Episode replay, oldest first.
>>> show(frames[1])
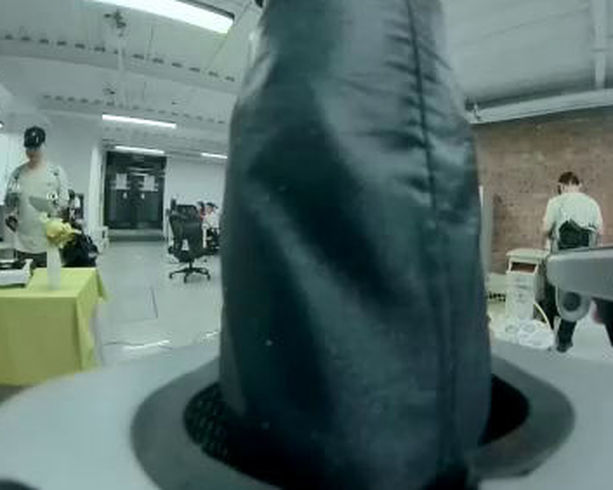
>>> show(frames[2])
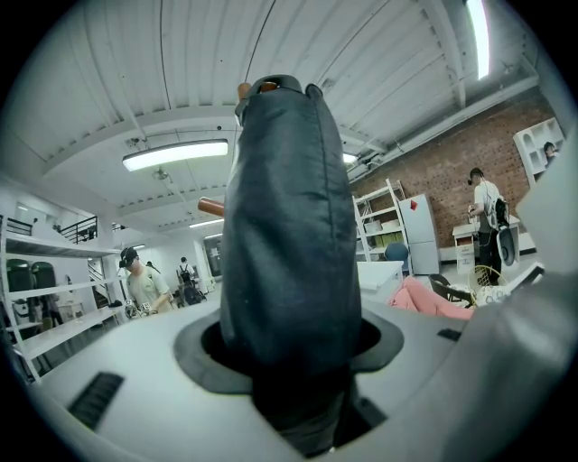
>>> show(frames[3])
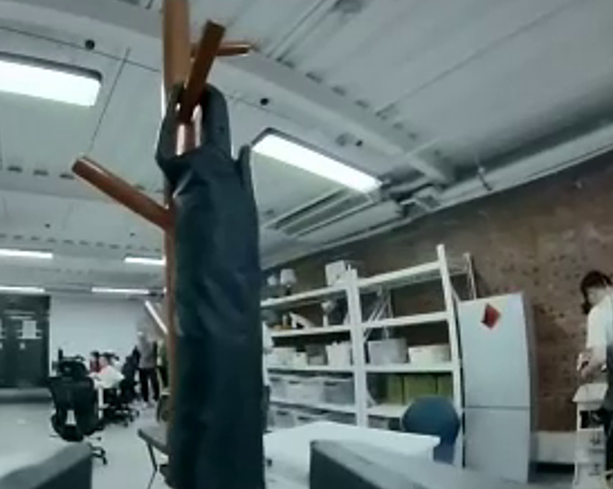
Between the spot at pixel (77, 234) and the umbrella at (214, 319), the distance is 439 centimeters.
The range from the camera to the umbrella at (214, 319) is 19 centimeters.
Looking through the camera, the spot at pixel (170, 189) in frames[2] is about 194 centimeters away.
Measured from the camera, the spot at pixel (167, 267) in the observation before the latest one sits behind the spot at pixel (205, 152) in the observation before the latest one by 238 centimeters.
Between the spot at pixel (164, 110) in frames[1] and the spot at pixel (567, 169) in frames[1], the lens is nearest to the spot at pixel (567, 169) in frames[1].
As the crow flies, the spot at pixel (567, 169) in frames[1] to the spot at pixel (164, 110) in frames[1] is 609 centimeters.
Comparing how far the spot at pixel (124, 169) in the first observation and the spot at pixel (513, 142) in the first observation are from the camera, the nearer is the spot at pixel (513, 142) in the first observation.
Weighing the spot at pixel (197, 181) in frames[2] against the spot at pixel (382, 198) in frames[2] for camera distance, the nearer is the spot at pixel (197, 181) in frames[2].
